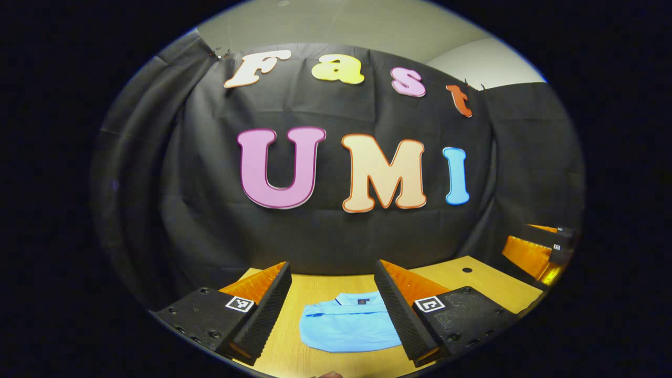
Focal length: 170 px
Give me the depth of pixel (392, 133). 21.7 in.
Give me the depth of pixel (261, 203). 20.2 in.
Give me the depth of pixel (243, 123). 20.0 in.
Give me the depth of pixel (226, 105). 19.9 in.
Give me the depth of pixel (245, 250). 20.5 in.
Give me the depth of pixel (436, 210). 21.9 in.
